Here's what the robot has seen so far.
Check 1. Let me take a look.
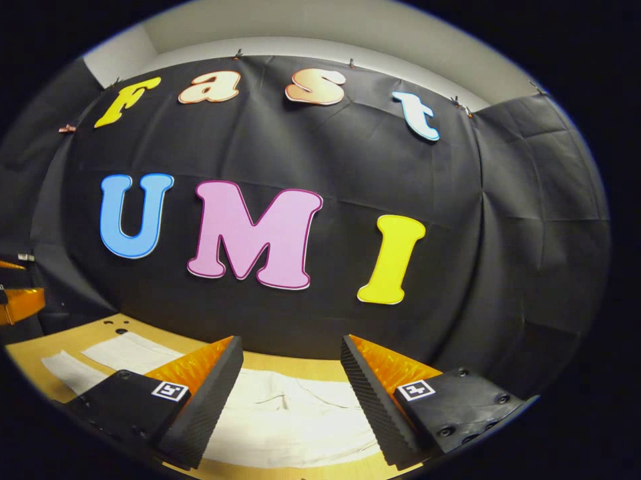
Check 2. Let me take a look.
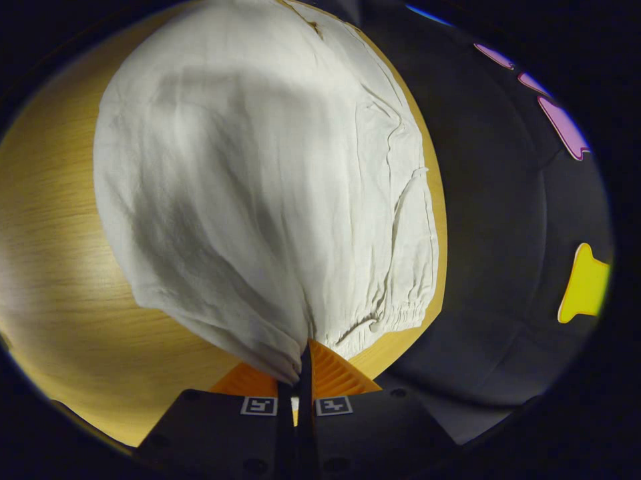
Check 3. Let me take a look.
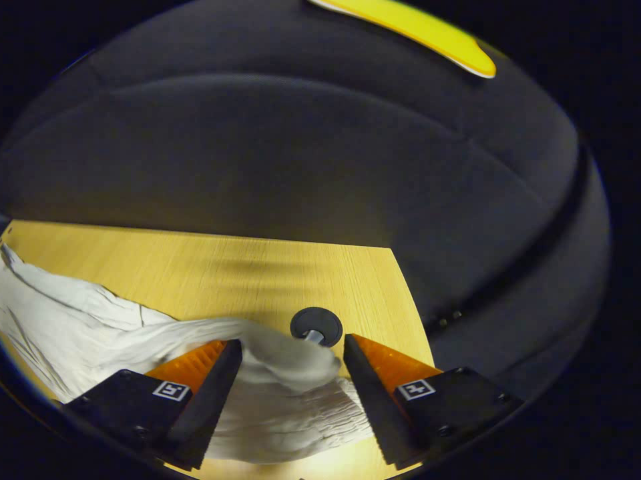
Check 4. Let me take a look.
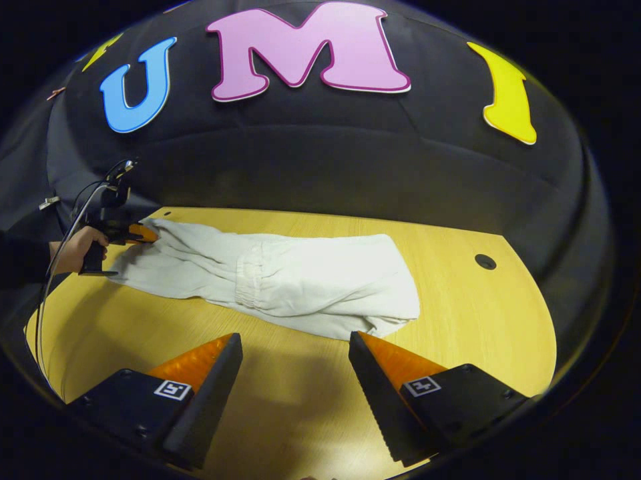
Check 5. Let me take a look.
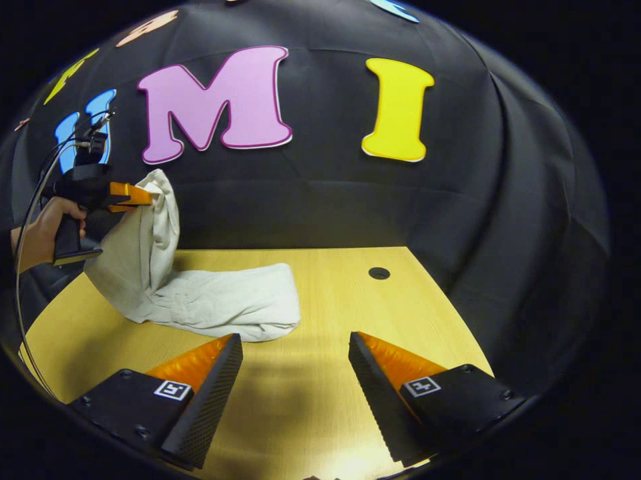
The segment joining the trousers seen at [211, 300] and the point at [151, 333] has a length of 16.2 cm.
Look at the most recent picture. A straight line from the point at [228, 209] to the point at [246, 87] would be 34.4 cm long.
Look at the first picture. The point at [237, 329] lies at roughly 56.9 cm from the camera.
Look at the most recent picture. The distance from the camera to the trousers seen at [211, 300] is 39.7 cm.
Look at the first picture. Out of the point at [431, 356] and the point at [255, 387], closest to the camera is the point at [255, 387].
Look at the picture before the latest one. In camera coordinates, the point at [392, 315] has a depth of 23.9 cm.
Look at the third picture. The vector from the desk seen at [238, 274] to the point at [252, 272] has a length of 1.9 cm.
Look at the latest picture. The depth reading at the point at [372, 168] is 46.7 cm.
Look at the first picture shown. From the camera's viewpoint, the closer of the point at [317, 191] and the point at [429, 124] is the point at [317, 191].
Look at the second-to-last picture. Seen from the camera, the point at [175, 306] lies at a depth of 26.9 cm.
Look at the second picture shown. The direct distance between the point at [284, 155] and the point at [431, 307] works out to 40.9 cm.
